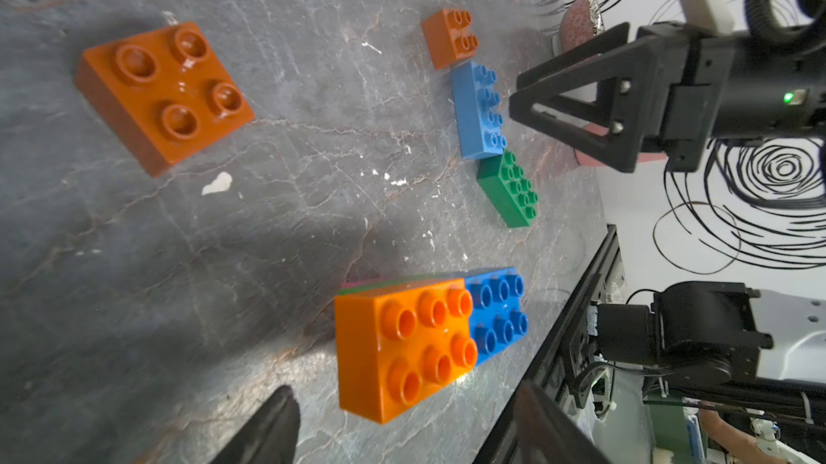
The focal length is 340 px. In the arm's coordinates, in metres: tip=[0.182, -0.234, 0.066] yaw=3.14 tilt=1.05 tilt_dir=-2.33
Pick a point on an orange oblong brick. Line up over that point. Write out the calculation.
Orange oblong brick: pixel (405, 348)
Going straight down, the gripper lands at: (405, 395)
Gap right in the picture: about 0.001 m
Gap up in the picture: about 0.012 m
Picture right, in the arm's axes = (cos(yaw), sin(yaw)) = (cos(3.14), sin(3.14)) = (-1.000, 0.002)
Picture up, in the arm's axes = (-sin(yaw), cos(yaw)) = (-0.002, -1.000)
Move = gap right * picture right + gap up * picture up = 0.001 * (-1.000, 0.002) + 0.012 * (-0.002, -1.000) = (-0.001, -0.012) m
Goal = tip + move = (0.182, -0.234) + (-0.001, -0.012) = (0.181, -0.246) m
Length of the move = sqrt((-0.001)^2 + (-0.012)^2) = 0.012 m
Lined up already (within 0.02 m)? 0.012 < 0.02, so yes
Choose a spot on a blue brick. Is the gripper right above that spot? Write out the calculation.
Blue brick: pixel (499, 313)
Going straight down, the gripper lands at: (405, 395)
Gap right in the picture: about 0.065 m
Gap up in the picture: about 0.017 m
Picture right, in the arm's axes = (cos(yaw), sin(yaw)) = (cos(3.14), sin(3.14)) = (-1.000, 0.002)
Picture up, in the arm's axes = (-sin(yaw), cos(yaw)) = (-0.002, -1.000)
Move = gap right * picture right + gap up * picture up = 0.065 * (-1.000, 0.002) + 0.017 * (-0.002, -1.000) = (-0.065, -0.017) m
Goal = tip + move = (0.182, -0.234) + (-0.065, -0.017) = (0.117, -0.251) m
Length of the move = sqrt((-0.065)^2 + (-0.017)^2) = 0.067 m
Lined up (within 0.02 m)? 0.067 >= 0.02, so no
